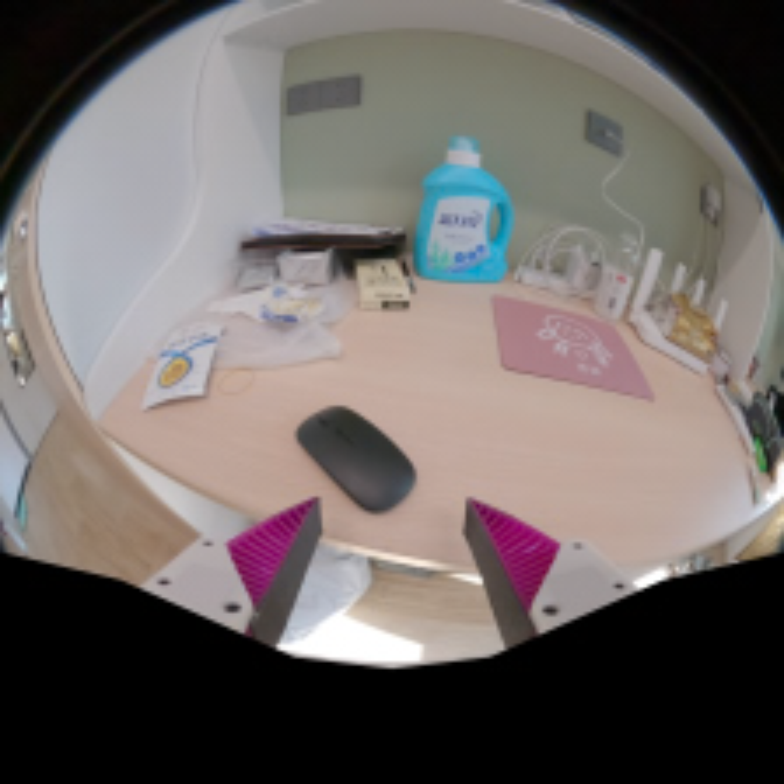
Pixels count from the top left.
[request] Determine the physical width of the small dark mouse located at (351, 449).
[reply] 5.0 cm
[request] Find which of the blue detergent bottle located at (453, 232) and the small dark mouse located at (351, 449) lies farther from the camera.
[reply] the blue detergent bottle
